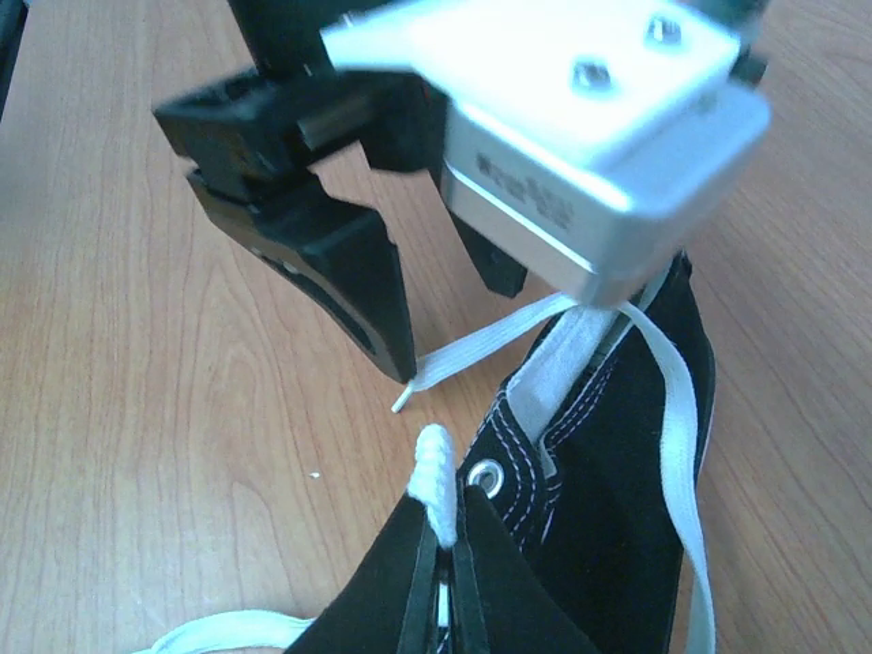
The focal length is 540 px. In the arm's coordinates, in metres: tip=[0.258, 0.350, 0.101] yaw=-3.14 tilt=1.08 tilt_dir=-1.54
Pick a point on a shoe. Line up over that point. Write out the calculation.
Shoe: pixel (547, 548)
Going straight down, the gripper lands at: (442, 515)
Gap right in the picture: about 0.023 m
Gap up in the picture: about 0.004 m
Picture right, in the arm's axes = (cos(yaw), sin(yaw)) = (cos(-3.14), sin(-3.14)) = (-1.000, -0.002)
Picture up, in the arm's axes = (-sin(yaw), cos(yaw)) = (0.002, -1.000)
Move = gap right * picture right + gap up * picture up = 0.023 * (-1.000, -0.002) + 0.004 * (0.002, -1.000) = (-0.023, -0.004) m
Target = tip + move = (0.258, 0.350) + (-0.023, -0.004) = (0.235, 0.346) m
Length of the move = sqrt((-0.023)^2 + (-0.004)^2) = 0.023 m
Already lined up (within 0.02 m)? 0.023 >= 0.02, so no
